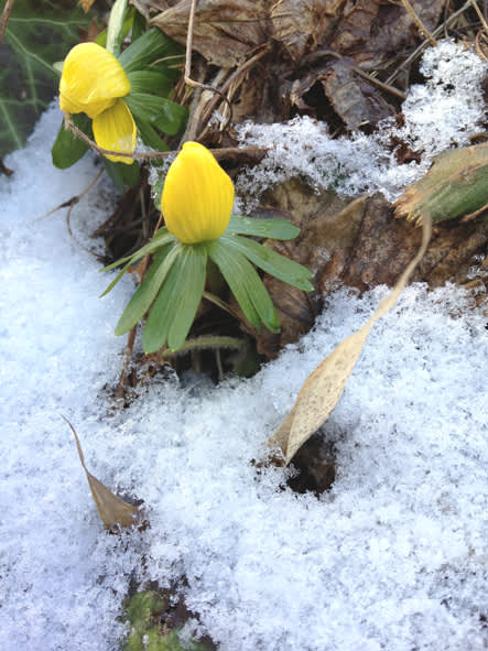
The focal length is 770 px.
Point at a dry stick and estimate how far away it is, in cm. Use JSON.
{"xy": [160, 153], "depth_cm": 20.7}
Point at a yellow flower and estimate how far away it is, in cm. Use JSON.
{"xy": [99, 97], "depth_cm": 20.4}
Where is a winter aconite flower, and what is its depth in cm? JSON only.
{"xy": [199, 248], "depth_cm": 19.7}
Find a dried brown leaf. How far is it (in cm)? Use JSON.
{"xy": [335, 372], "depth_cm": 17.5}
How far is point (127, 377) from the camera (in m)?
0.212
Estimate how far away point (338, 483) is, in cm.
18.3
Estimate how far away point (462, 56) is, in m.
0.220
